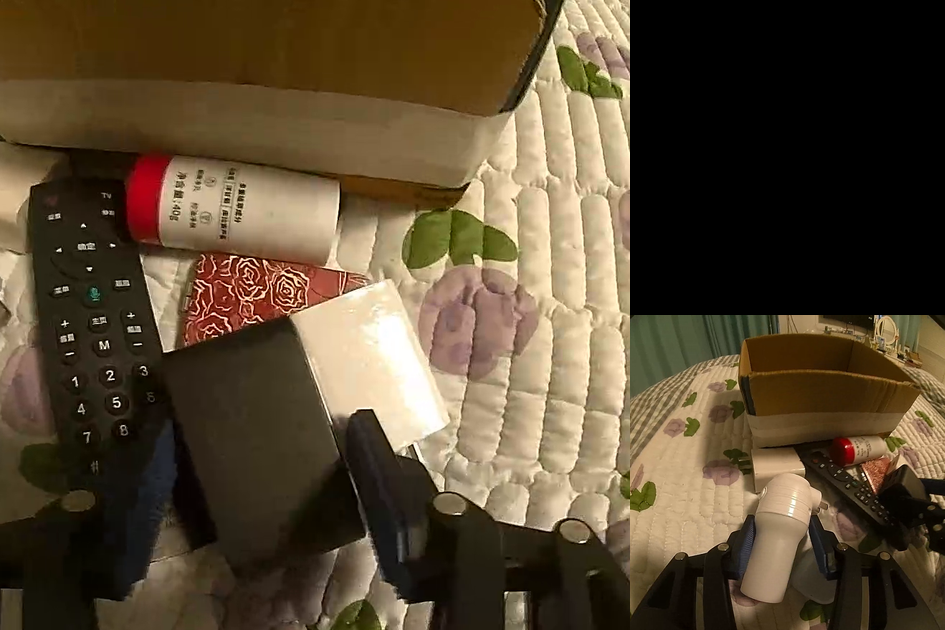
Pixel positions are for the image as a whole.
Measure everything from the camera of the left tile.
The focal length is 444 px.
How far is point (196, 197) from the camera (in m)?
0.150
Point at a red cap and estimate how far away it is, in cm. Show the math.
Position in the image: (146, 197)
Edge pixels: (139, 242), (150, 154)
Size in the image = sqrt((150 - 139)^2 + (242 - 154)^2) = 89 px
Physical size: about 3.3 cm
Depth = focal length * physical size / size in the image = 444 * 3.3 / 89 = 16.5 cm
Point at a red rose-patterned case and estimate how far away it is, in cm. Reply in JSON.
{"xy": [256, 294], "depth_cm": 15.9}
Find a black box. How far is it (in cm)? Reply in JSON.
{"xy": [260, 445], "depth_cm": 10.9}
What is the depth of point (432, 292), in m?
0.157
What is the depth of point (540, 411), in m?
0.124
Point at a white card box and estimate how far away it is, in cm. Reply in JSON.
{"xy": [373, 352], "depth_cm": 13.1}
